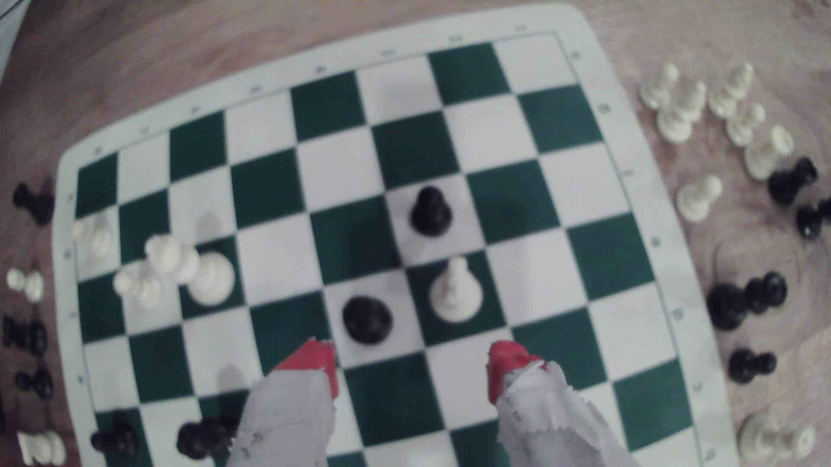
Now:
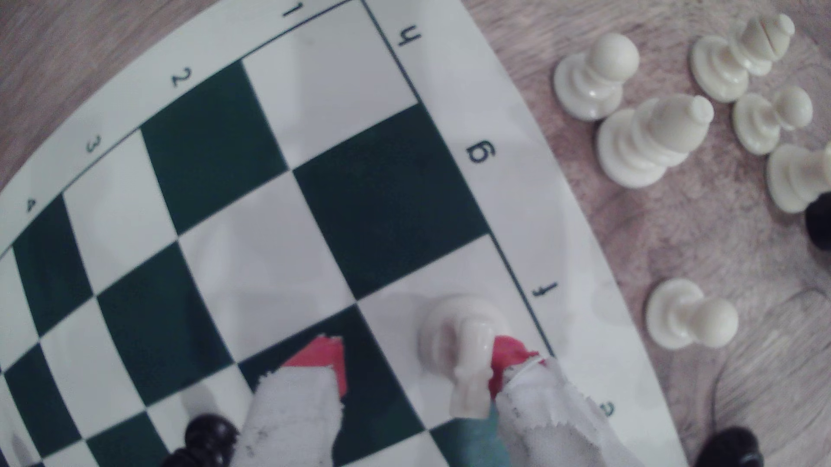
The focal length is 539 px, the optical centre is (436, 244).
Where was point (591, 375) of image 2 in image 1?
[649, 223]
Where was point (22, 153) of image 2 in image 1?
[313, 41]
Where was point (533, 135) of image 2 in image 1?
[628, 109]
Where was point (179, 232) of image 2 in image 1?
[445, 107]
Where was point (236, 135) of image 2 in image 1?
[486, 72]
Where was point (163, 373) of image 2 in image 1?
[411, 175]
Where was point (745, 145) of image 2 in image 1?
[732, 141]
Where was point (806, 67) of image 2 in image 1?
[776, 113]
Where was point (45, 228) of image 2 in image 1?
[332, 85]
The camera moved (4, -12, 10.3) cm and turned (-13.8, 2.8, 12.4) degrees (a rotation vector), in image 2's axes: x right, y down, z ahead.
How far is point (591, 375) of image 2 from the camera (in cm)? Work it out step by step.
In image 1: (649, 223)
Lens distortion: too large to triangulate
Depth by eye: about 12.7 cm
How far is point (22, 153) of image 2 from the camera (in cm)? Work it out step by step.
In image 1: (313, 41)
Lens distortion: too large to triangulate
Depth by eye: about 12.8 cm
